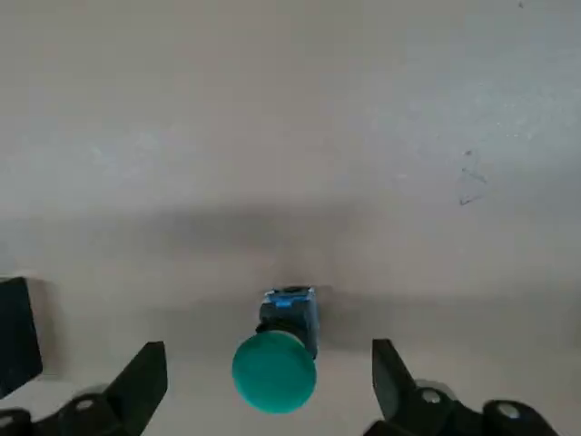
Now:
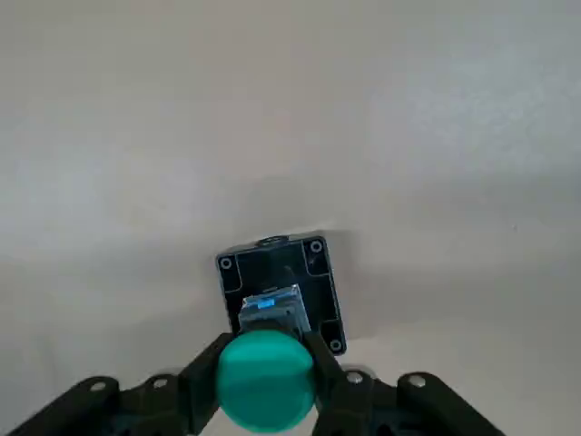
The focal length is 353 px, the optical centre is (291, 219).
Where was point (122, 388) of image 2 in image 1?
out of view
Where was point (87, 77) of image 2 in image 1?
out of view
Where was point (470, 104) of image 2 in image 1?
[148, 173]
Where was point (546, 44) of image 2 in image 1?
[217, 121]
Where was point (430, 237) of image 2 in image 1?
[113, 297]
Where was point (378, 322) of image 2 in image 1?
[69, 369]
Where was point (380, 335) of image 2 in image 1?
[71, 381]
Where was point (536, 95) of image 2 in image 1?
[207, 172]
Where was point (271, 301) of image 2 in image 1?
moved
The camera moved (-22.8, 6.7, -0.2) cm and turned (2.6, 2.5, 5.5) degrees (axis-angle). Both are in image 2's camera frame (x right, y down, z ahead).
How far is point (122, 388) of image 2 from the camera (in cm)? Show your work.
Same point in image 1: out of view, so can't triangulate
Depth ~ 27.2 cm
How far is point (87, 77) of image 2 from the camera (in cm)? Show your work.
Same point in image 1: out of view, so can't triangulate
Depth ~ 25.7 cm
